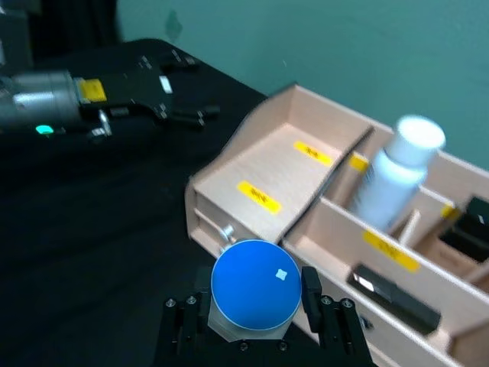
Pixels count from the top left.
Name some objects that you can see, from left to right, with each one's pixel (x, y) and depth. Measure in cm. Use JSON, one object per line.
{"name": "wooden organizer box", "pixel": [279, 157], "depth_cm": 35.4}
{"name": "white bottle", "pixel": [396, 172], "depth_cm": 23.5}

